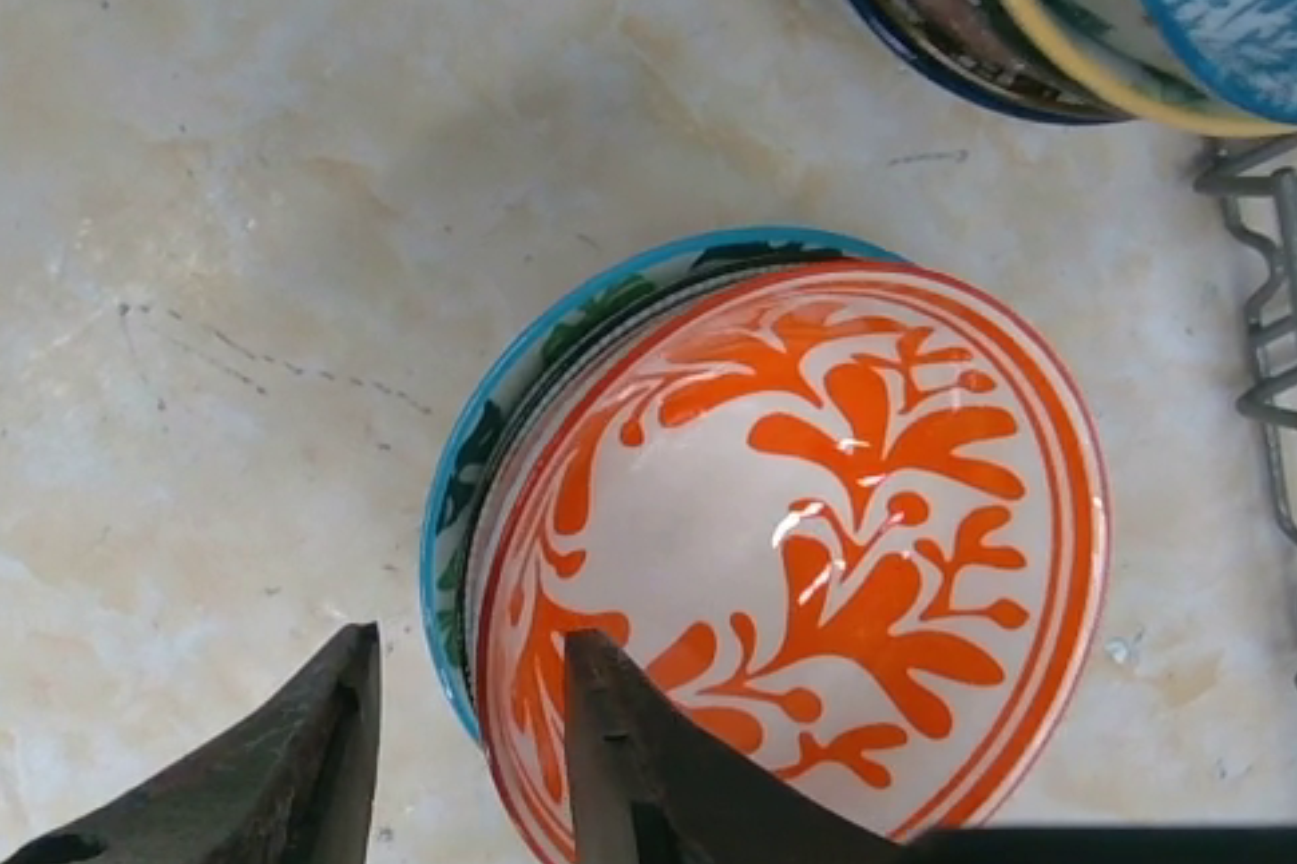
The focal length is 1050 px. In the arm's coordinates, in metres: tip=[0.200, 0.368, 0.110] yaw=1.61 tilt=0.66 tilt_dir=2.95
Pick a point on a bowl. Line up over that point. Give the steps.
Bowl: pixel (816, 498)
Going straight down, the gripper lands at: (443, 570)
Gap right in the image ~ 0.062 m
Gap up in the image ~ 0.014 m
Image right, in the arm's axes = (cos(yaw), sin(yaw)) = (cos(1.61), sin(1.61)) = (-0.039, 0.999)
Image up, in the arm's axes = (-sin(yaw), cos(yaw)) = (-0.999, -0.039)
Move = gap right * image right + gap up * image up = 0.062 * (-0.039, 0.999) + 0.014 * (-0.999, -0.039) = (-0.016, 0.061) m
Target = tip + move = (0.200, 0.368) + (-0.016, 0.061) = (0.184, 0.429) m
Distance to move = sqrt((-0.016)**2 + 0.061**2) = 0.063 m
Lined up to begin with (within 0.02 m)? 0.063 >= 0.02, so no
